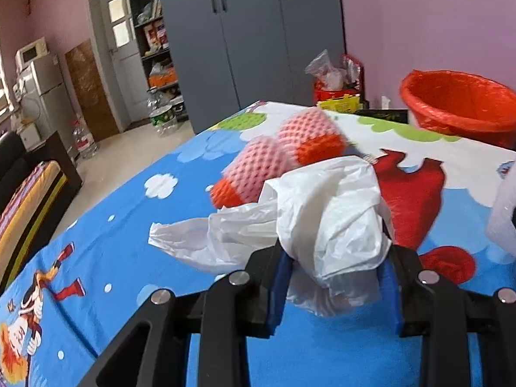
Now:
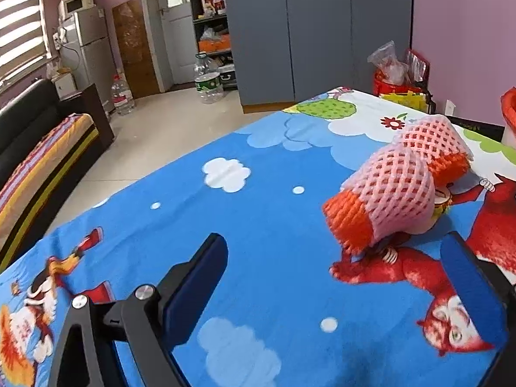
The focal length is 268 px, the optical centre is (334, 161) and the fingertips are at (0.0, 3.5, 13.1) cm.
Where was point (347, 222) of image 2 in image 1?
[221, 198]
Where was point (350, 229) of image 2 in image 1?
[225, 203]
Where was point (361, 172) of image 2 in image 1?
[232, 161]
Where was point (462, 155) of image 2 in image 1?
[331, 136]
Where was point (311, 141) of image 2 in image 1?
[224, 150]
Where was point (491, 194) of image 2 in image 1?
[373, 166]
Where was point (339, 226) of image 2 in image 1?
[216, 202]
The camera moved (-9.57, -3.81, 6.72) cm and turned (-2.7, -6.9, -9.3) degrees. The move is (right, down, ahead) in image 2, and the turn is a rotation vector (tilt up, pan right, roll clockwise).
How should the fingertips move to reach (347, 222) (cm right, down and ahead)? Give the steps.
Same point in image 1: (221, 198)
Lens distortion: too large to triangulate
Depth by eye ≈ 20.0 cm
Right of the camera = (x - centre x) · depth / focal length = (347 - 334) · 20.0 / 268 = 1.0 cm
Down from the camera = (y - centre y) · depth / focal length = (222 - 161) · 20.0 / 268 = 4.6 cm
From the fingertips = (right, down, depth) - fingertips = (1.0, 4.6, 20.0) - (0.0, 3.5, 13.1) = (1.0, 1.1, 6.9) cm
Between the fingers? no
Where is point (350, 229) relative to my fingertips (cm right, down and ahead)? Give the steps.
Same point in image 1: (225, 203)
Lens distortion: too large to triangulate
Depth by eye ≈ 20.1 cm
Right of the camera = (x - centre x) · depth / focal length = (350 - 334) · 20.1 / 268 = 1.2 cm
Down from the camera = (y - centre y) · depth / focal length = (229 - 161) · 20.1 / 268 = 5.1 cm
From the fingertips = (right, down, depth) - fingertips = (1.2, 5.1, 20.1) - (0.0, 3.5, 13.1) = (1.2, 1.6, 7.0) cm
Between the fingers? no
